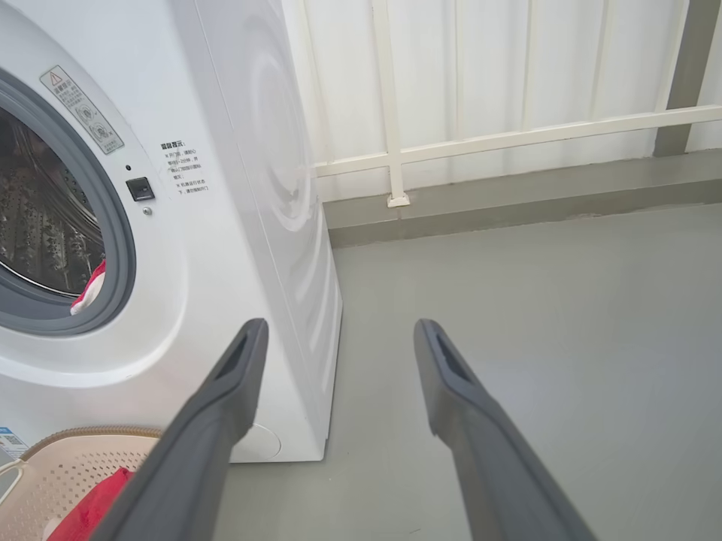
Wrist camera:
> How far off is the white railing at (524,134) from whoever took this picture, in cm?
The depth is 104.1 centimetres.
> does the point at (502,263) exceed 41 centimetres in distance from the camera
yep
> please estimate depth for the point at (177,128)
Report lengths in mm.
Looks like 286 millimetres.
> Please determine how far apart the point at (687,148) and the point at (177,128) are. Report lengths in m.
approx 1.422 metres
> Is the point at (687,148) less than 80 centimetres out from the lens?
nope
